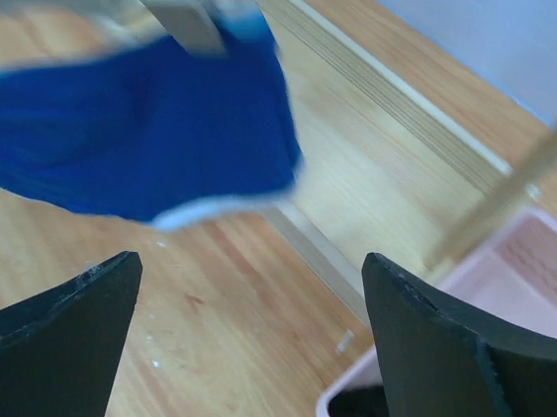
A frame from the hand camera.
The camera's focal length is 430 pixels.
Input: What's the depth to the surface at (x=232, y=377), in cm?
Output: Roughly 40.7 centimeters from the viewpoint.
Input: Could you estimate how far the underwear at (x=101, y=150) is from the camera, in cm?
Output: Depth: 25.3 centimeters.
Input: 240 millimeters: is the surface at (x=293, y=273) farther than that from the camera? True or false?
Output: True.
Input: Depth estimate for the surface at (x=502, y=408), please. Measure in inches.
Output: Roughly 2.5 inches from the viewpoint.
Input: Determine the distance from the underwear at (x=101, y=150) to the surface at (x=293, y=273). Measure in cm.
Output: About 26.0 centimeters, straight-line.
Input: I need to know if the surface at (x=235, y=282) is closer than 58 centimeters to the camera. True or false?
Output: True.
